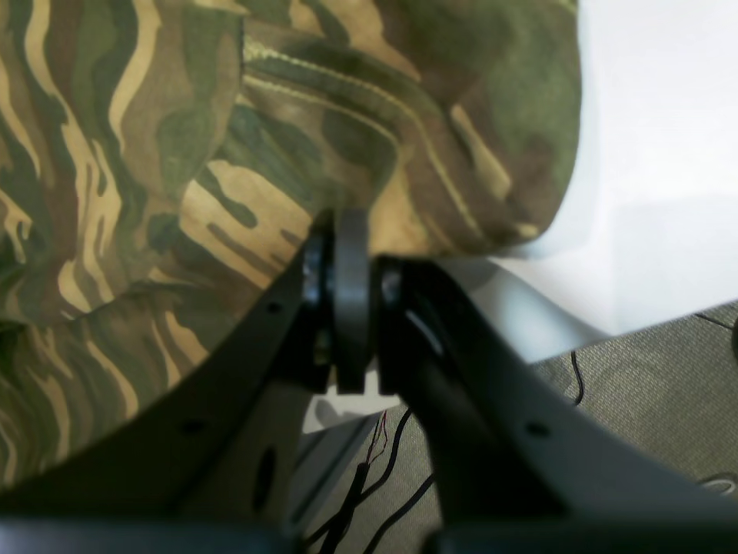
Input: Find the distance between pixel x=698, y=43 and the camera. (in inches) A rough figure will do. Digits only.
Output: 3
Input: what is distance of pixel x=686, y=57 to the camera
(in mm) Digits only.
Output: 88
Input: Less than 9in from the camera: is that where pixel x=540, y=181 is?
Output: yes
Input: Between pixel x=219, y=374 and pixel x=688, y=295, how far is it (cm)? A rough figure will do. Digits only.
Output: 11
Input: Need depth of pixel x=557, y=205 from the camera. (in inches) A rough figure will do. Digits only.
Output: 4
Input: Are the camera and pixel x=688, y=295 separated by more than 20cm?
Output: no
